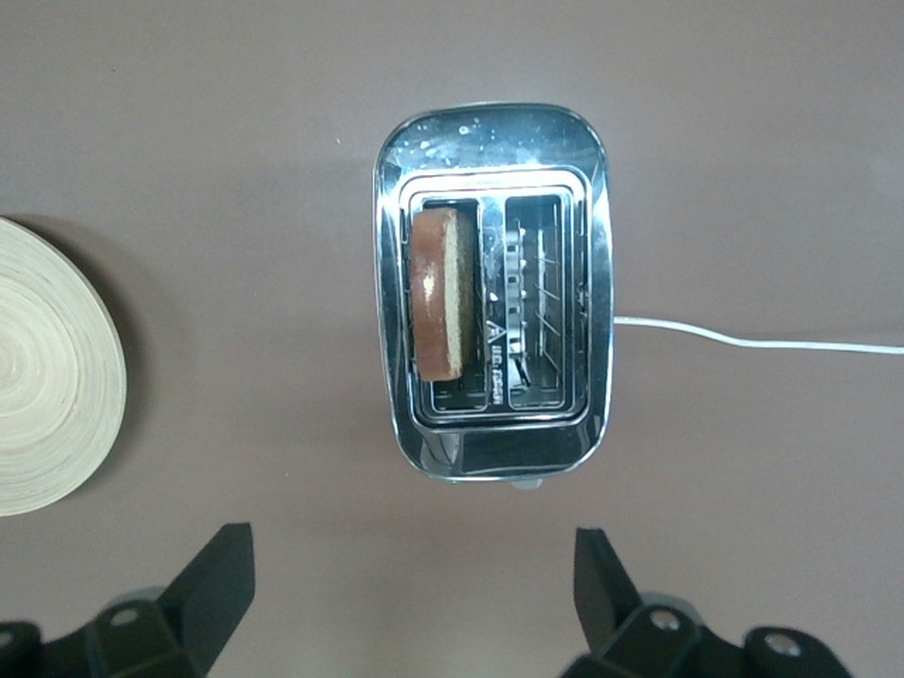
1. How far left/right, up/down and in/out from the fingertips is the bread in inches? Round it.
Right by 0 in / up by 3 in / forward by 6 in
